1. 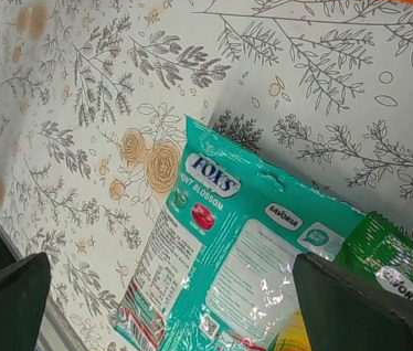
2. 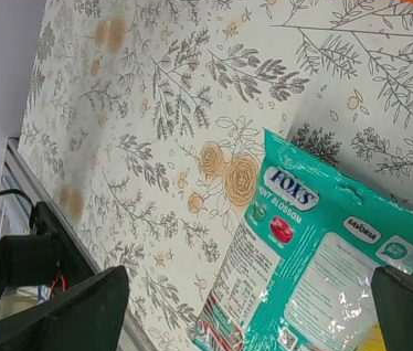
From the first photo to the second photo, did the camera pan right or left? Left
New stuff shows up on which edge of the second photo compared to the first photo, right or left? Left
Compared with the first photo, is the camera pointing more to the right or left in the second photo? Left
